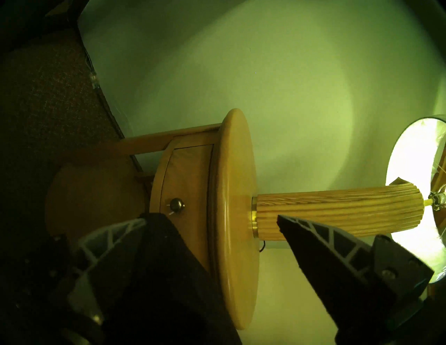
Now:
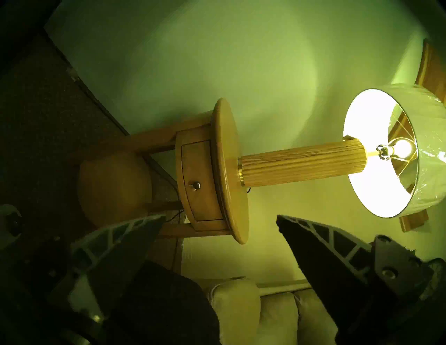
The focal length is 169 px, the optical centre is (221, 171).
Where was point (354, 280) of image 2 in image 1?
on the gripper
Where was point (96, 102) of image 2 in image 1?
[111, 117]
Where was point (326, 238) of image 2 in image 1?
on the gripper
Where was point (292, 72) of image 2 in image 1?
[325, 106]
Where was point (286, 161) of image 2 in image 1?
[322, 204]
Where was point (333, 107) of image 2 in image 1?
[370, 155]
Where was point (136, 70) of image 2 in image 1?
[156, 87]
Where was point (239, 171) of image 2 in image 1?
[252, 213]
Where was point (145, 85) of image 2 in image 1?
[162, 106]
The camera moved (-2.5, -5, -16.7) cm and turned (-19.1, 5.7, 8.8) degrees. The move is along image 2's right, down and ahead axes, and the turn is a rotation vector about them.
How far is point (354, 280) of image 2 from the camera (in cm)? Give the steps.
Same point in image 1: it moves with the camera, so can't triangulate
Estimated depth ≈ 5.0 cm
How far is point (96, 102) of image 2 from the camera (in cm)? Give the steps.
Same point in image 1: (111, 117)
Lens distortion: too large to triangulate
Estimated depth ≈ 73.3 cm
